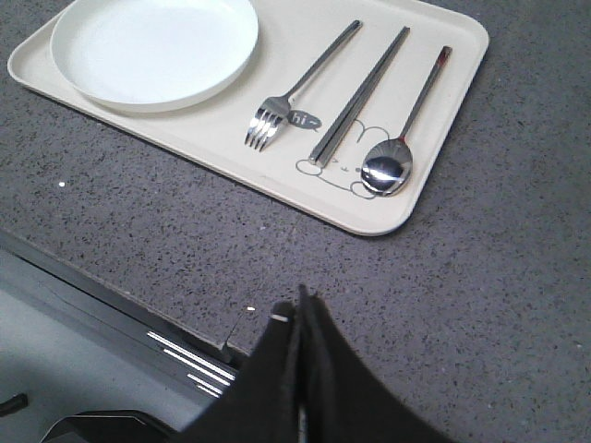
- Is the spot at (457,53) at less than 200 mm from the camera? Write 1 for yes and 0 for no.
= 0
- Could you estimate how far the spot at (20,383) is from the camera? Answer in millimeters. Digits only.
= 1089
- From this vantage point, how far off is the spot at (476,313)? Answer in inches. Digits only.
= 11.8
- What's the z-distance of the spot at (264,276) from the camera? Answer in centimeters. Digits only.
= 31.2
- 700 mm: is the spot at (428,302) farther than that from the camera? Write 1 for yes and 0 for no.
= 0
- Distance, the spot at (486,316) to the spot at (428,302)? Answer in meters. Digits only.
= 0.037
